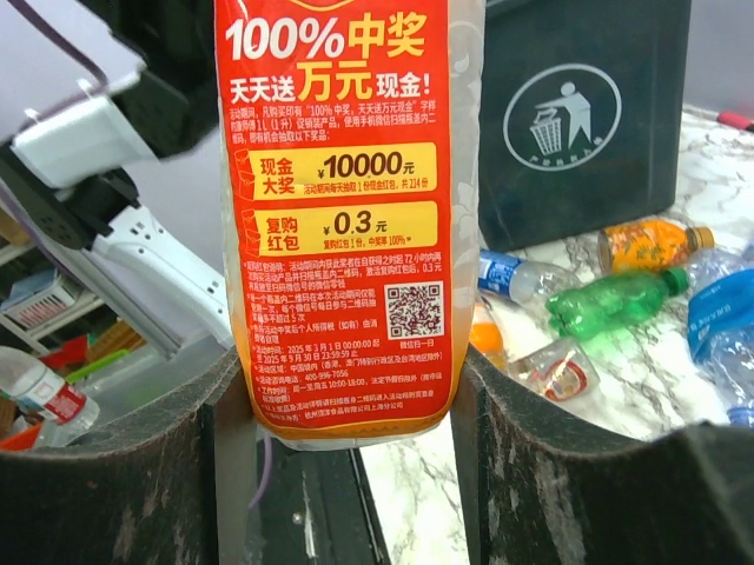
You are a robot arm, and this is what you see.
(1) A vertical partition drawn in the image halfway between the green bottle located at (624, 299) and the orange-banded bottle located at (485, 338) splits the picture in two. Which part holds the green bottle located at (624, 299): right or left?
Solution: Right
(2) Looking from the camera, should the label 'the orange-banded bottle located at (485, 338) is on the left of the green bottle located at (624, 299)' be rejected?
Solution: No
